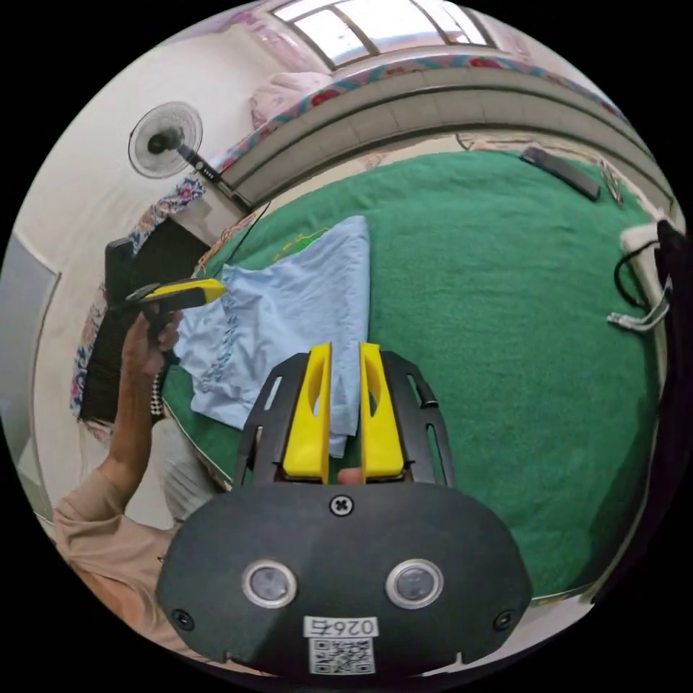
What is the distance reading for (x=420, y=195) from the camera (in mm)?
317

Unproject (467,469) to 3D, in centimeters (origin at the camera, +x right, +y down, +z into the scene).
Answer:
(11.1, 11.1, 15.3)

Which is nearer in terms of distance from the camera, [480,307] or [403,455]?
[403,455]

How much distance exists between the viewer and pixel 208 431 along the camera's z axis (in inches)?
14.80

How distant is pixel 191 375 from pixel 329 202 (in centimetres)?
63.8

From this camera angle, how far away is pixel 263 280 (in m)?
0.44

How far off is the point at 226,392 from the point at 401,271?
15.34 inches

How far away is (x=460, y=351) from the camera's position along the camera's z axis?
0.20 meters

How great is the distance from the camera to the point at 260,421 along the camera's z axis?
73 mm

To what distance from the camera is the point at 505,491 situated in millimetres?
125

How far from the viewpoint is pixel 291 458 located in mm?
62

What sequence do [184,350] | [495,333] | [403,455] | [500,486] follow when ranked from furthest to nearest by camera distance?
[184,350] → [495,333] → [500,486] → [403,455]

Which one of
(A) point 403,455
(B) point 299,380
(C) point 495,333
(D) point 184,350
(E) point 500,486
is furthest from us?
(D) point 184,350

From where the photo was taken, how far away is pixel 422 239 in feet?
0.91

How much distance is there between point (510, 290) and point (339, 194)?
490 mm

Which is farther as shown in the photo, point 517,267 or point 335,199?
point 335,199

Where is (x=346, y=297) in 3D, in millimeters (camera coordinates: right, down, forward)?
(-4, -77, 287)

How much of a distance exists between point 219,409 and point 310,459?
406mm

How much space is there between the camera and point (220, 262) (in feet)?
2.53

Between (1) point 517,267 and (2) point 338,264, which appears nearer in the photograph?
(1) point 517,267

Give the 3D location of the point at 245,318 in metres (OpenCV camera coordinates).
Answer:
(-0.235, -0.073, 0.422)

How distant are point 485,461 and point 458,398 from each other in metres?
0.07

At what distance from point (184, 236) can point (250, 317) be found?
136.2 centimetres
